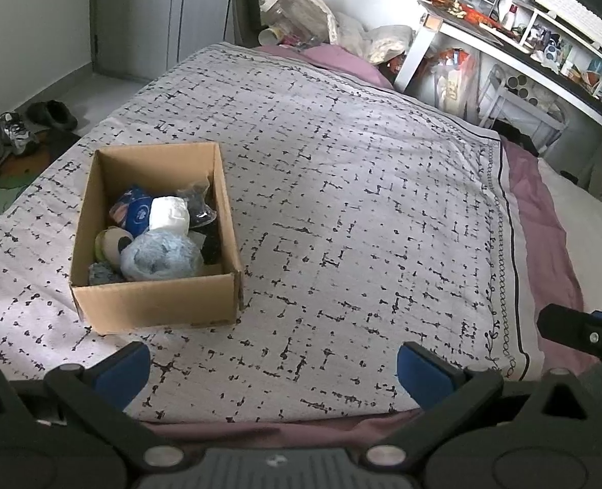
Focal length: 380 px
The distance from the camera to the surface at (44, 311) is 0.341 m.
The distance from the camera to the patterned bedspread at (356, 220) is 0.522 m.
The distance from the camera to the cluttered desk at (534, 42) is 0.877 m.
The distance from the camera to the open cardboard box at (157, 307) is 0.324 m.
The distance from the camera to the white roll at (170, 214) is 0.389 m.
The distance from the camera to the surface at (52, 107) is 1.216 m.
